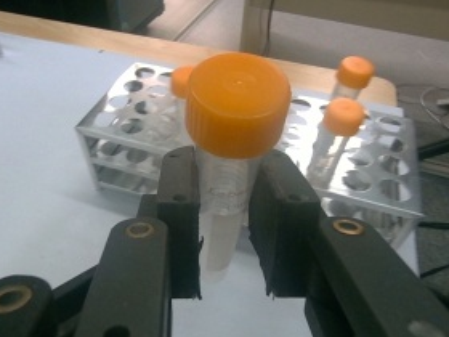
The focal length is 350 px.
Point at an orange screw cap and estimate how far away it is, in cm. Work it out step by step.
Location: (239, 87)
Opposite edges: (233, 158), (243, 53)
Size in pixels = sqrt((243 - 233)**2 + (158 - 53)**2) = 105 px
Real size ~ 2.0 cm
Distance from the camera = focal length * real size / size in pixels = 350 * 2.0 / 105 = 6.7 cm
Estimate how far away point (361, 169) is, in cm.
23.5
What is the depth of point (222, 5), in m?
2.381
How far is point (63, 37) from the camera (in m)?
0.565
